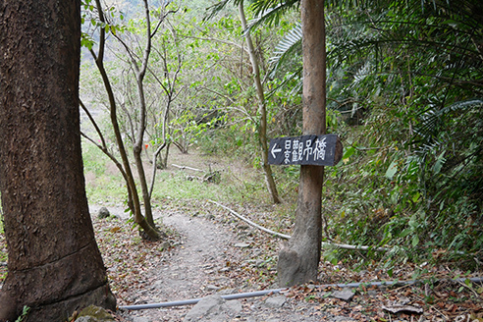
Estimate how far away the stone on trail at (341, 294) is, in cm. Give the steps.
Edge pixels: (333, 291), (353, 296)
Actual size ≈ 16.0 cm
Size in the image = √((353 - 333)² + (296 - 291)²) = 21 px
Focal length ≈ 380 px
Depth = focal length × actual size / size in the image = 380 × 16.0 / 21 = 289.5 cm
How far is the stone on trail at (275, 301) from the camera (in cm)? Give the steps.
Edge pixels: (264, 301), (285, 301)
Actual size ≈ 17.0 cm
Size in the image = 285 - 264 = 21 px
Depth = focal length × actual size / size in the image = 380 × 17.0 / 21 = 307.6 cm
